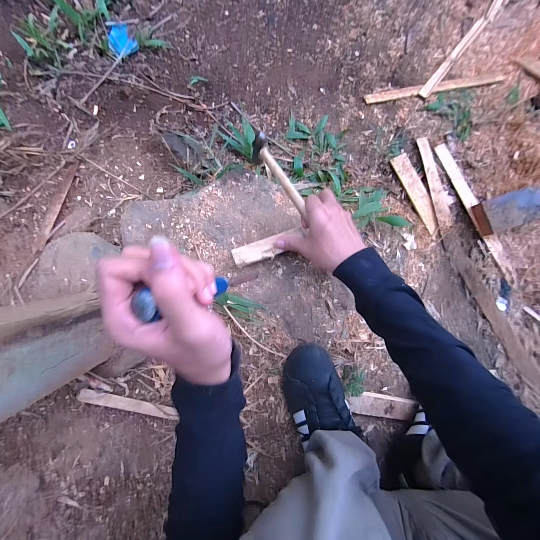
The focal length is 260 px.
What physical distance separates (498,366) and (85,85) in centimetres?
115.3

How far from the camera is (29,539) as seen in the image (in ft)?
1.239

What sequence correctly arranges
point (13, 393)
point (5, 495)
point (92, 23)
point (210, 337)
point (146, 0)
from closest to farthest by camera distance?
point (210, 337) → point (13, 393) → point (5, 495) → point (92, 23) → point (146, 0)

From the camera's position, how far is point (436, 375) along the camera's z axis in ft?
0.879

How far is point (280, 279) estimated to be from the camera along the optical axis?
1.472 feet

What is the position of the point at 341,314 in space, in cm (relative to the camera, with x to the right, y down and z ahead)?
(13.0, 8.0, 46.7)

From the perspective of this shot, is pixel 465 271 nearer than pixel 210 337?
No

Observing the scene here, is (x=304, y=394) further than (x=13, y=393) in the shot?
Yes

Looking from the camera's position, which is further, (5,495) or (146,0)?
(146,0)

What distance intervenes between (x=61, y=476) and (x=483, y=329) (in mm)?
899

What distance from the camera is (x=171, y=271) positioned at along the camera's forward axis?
15.0cm

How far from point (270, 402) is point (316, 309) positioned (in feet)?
0.669

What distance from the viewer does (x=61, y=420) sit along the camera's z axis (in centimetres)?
40.0

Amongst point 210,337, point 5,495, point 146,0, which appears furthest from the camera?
point 146,0

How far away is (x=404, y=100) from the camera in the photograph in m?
0.699

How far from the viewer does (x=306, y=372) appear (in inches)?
17.82

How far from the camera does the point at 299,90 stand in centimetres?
66.3

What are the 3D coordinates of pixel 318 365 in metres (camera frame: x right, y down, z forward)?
(0.085, 0.168, 0.449)

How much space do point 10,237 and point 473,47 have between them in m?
1.272

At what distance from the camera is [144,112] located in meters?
0.592

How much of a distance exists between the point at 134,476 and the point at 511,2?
1566 millimetres

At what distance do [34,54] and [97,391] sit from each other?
72.4cm

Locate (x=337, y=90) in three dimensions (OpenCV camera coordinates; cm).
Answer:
(18.5, -49.2, 71.1)
